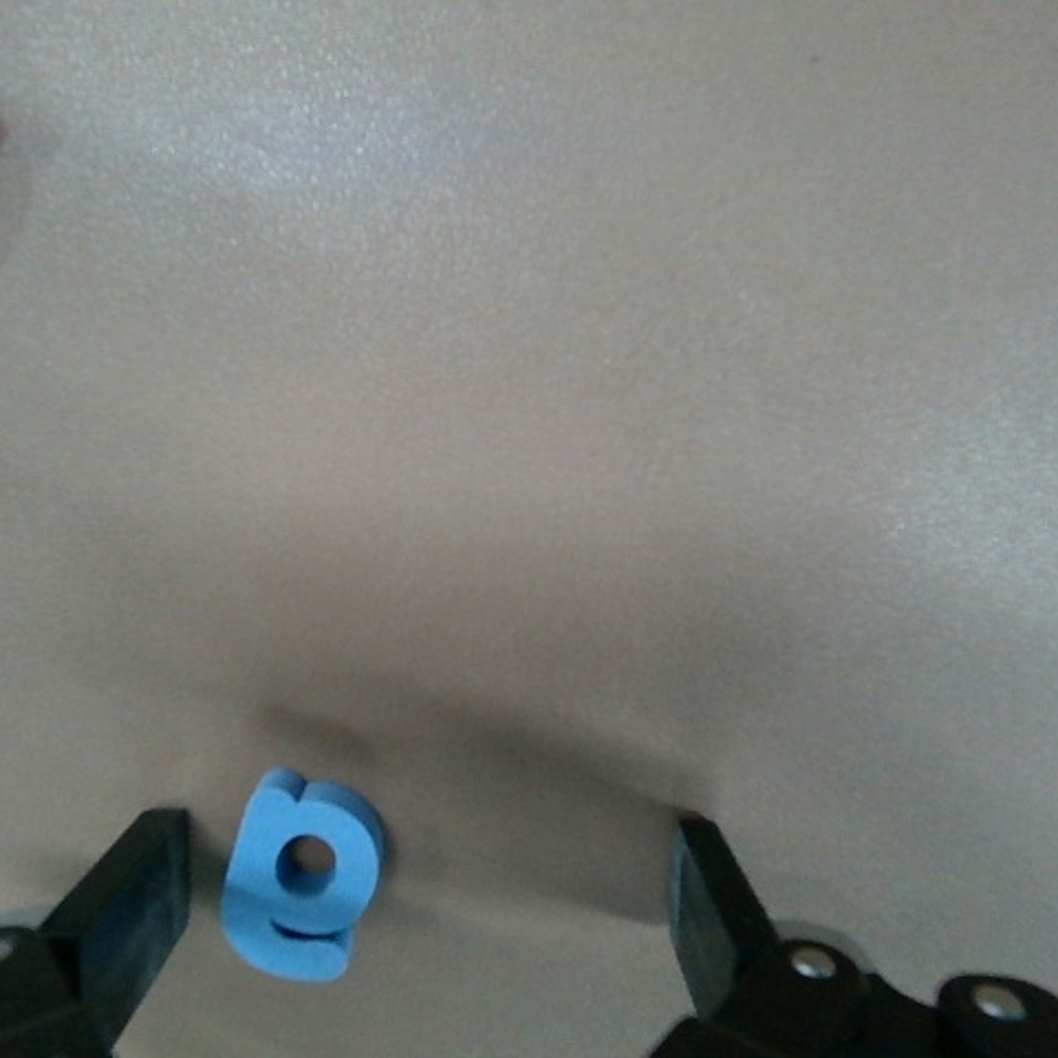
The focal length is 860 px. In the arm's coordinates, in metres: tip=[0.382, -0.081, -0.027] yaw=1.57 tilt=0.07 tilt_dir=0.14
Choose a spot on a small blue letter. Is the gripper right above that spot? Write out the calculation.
Small blue letter: pixel (287, 915)
Spot straight below the gripper: (429, 861)
Error right in the picture ≈ -0.022 m
Error up in the picture ≈ 0.004 m
Picture right, in the arm's axes = (cos(yaw), sin(yaw)) = (cos(1.57), sin(1.57)) = (0.001, 1.000)
Picture up, in the arm's axes = (-sin(yaw), cos(yaw)) = (-1.000, 0.001)
Move = error right × picture right + error up × picture up = -0.022 × (0.001, 1.000) + 0.004 × (-1.000, 0.001) = (-0.004, -0.022) m
New position = tip + move = (0.382, -0.081) + (-0.004, -0.022) = (0.378, -0.103) m
Length of the move = √((-0.004)² + (-0.022)²) = 0.022 m
Lined up (within 0.02 m)? 0.022 ≥ 0.02, so no
